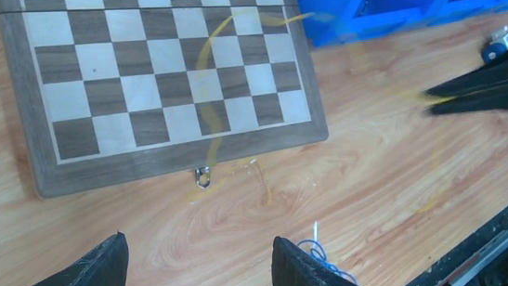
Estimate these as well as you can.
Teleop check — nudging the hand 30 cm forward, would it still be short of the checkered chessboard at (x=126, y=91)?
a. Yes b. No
b.
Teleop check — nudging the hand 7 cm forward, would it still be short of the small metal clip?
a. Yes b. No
a.
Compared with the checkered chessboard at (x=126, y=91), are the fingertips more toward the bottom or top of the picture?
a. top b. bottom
b.
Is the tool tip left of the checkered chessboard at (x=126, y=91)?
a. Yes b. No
b.
